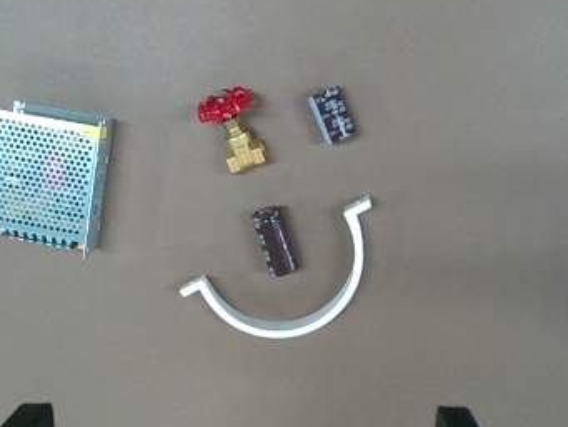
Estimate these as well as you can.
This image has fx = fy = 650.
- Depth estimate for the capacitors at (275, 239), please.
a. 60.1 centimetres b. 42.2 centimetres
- a. 60.1 centimetres
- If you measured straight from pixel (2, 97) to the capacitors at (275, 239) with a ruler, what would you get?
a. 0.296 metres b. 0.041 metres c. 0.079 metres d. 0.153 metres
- a. 0.296 metres
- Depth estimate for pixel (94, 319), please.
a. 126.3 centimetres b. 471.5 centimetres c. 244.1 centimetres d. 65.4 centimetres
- d. 65.4 centimetres
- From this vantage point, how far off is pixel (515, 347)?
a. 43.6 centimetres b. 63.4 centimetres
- b. 63.4 centimetres
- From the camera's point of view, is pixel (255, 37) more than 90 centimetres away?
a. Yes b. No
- b. No
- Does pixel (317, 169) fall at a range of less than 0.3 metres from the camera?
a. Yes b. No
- b. No
